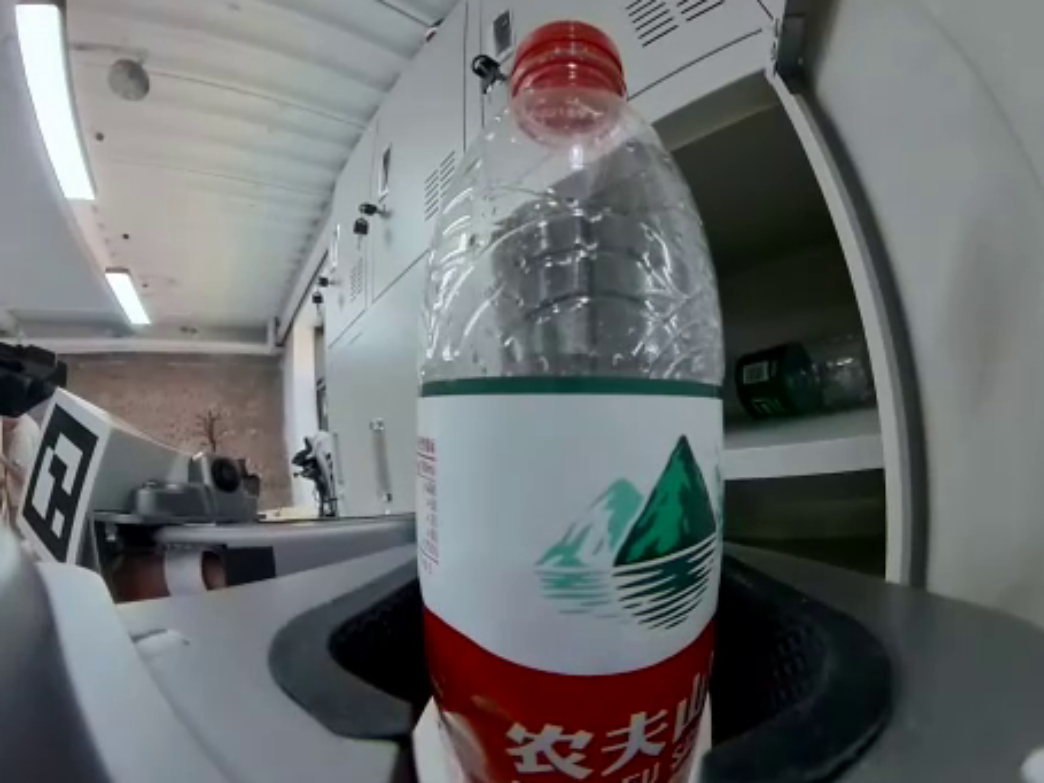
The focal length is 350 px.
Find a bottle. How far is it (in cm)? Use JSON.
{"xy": [574, 340], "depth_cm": 5.9}
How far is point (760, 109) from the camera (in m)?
0.17
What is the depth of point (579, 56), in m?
0.09
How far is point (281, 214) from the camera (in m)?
2.03
